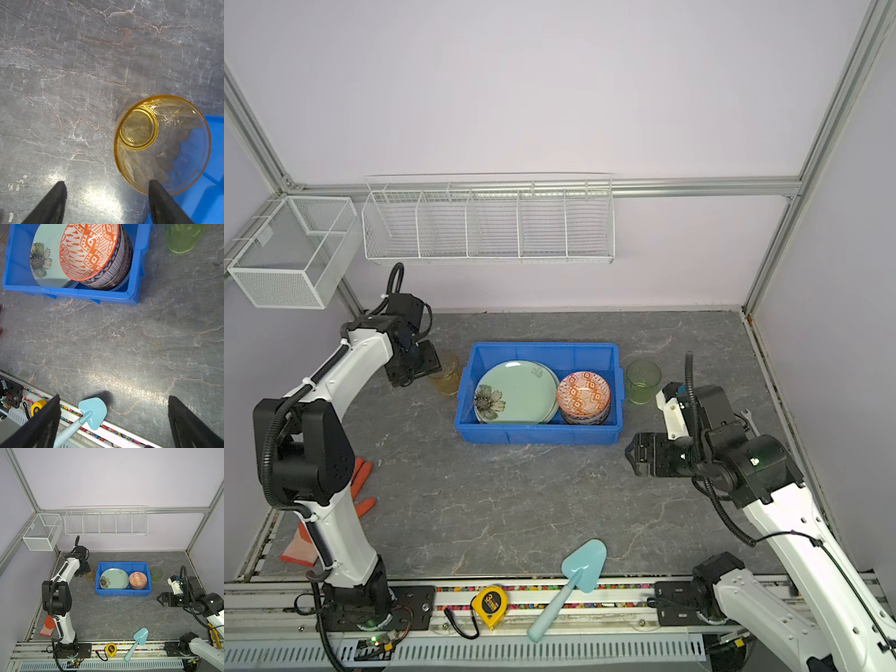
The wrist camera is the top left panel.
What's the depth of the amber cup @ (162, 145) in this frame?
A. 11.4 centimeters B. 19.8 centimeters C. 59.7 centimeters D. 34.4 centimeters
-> B
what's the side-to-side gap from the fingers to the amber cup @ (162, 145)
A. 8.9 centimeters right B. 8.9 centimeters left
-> A
